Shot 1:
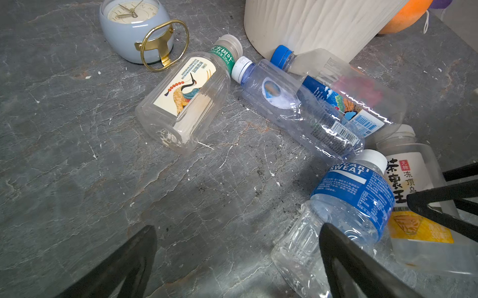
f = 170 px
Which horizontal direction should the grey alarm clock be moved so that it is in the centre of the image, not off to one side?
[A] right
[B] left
A
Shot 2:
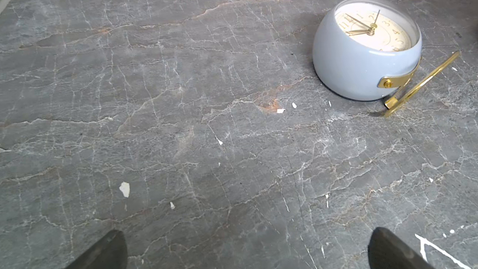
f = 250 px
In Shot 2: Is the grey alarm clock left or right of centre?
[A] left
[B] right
B
